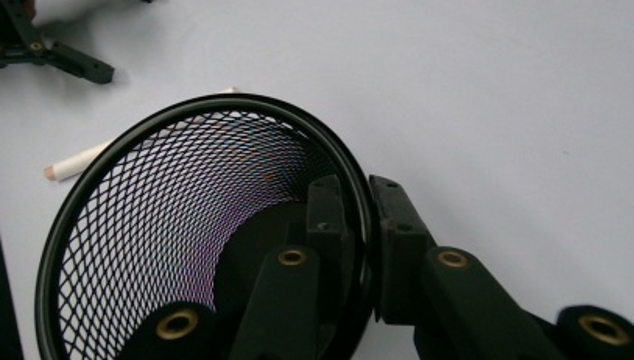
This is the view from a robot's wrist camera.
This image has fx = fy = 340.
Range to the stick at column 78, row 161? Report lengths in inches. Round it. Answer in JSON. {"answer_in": 10}
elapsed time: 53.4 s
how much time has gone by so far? 53.4 seconds
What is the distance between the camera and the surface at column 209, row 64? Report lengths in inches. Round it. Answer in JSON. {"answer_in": 11}
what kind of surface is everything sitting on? a plain, light grey-white surface
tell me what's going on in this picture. a black gripper is pinching the rim of a black mesh cup, with a pale stick lying behind it and part of another black device at the top left.
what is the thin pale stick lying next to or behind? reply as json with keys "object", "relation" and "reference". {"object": "pale stick", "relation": "behind", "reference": "black mesh cup"}
